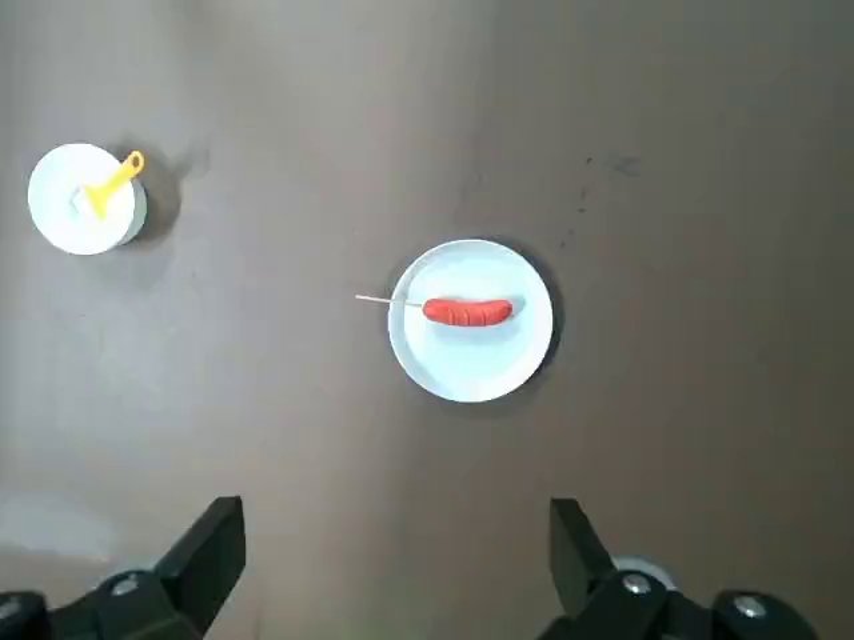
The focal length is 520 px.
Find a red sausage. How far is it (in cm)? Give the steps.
Location: (449, 312)
Endpoints: (423, 312), (510, 313)
Apparent size = √((510 − 423)² + (313 − 312)²) = 87 px
Actual size ≈ 9.6 cm
Depth = focal length × actual size ÷ apparent size = 520 × 9.6 ÷ 87 = 57.4 cm
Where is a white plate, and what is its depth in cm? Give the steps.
Location: (461, 363)
Endpoints: (470, 240), (470, 402)
Apparent size = 402 − 240 = 162 px
Actual size ≈ 18.4 cm
Depth = focal length × actual size ÷ apparent size = 520 × 18.4 ÷ 162 = 59.1 cm
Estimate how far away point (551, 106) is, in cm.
57.0
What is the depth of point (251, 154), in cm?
58.9
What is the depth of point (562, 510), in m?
0.129
